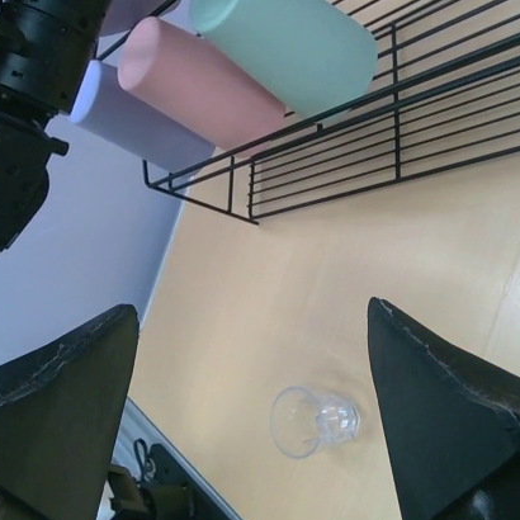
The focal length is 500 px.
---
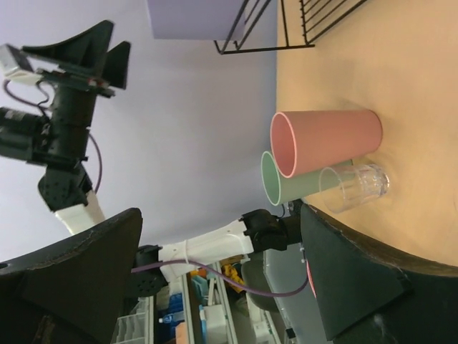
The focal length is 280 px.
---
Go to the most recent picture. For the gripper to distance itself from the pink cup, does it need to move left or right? left
